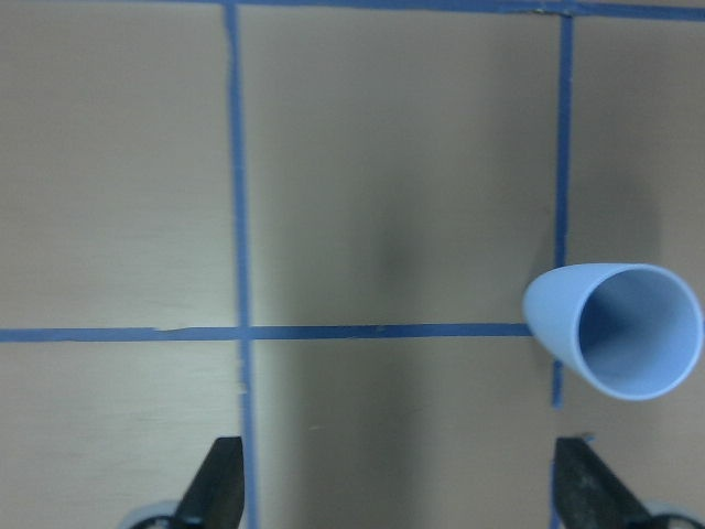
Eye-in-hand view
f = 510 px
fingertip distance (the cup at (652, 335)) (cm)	25.8
